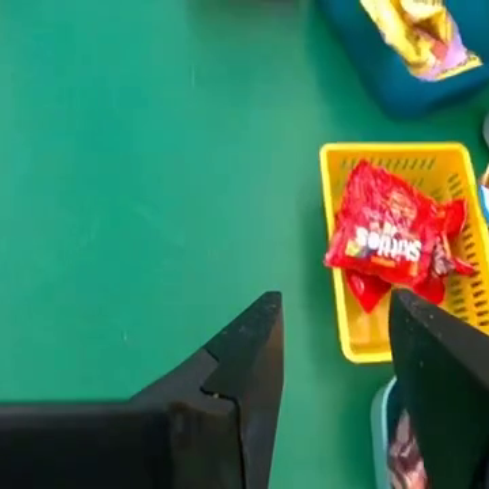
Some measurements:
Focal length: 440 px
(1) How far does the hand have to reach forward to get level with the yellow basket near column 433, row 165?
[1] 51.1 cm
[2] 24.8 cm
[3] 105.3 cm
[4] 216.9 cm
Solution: [2]
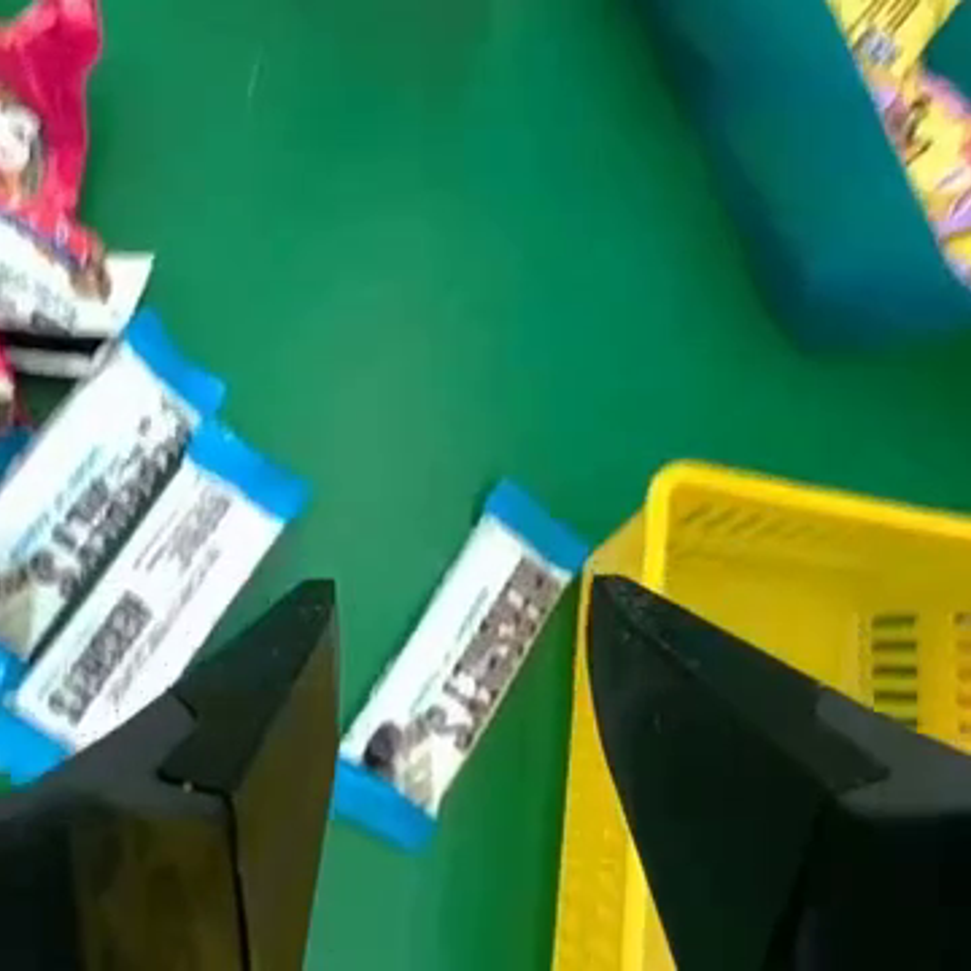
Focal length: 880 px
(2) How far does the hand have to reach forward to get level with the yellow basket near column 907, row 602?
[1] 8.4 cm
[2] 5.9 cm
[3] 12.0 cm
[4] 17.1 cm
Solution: [3]
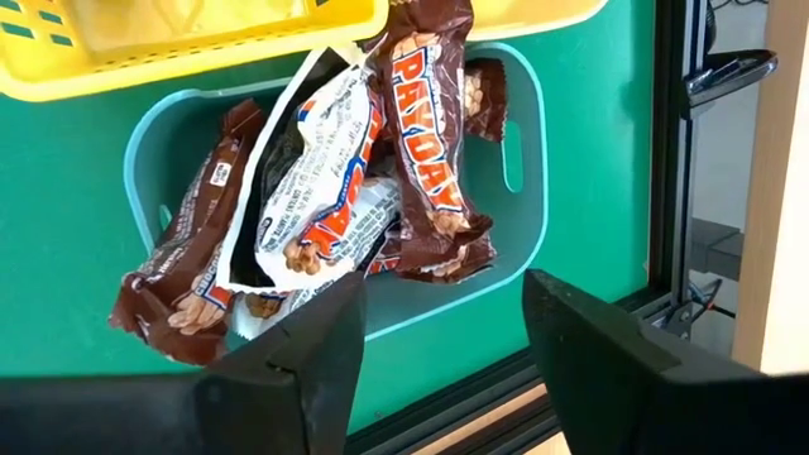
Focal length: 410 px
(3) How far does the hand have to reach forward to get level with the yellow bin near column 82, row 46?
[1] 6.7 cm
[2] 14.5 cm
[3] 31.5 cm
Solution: [1]
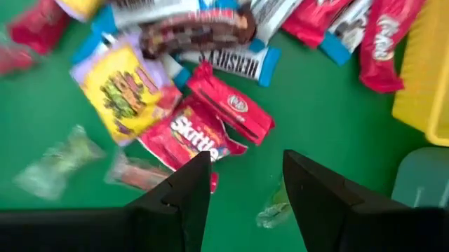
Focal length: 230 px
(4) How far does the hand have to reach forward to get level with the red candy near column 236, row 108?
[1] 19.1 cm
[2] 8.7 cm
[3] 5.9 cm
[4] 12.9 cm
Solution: [2]
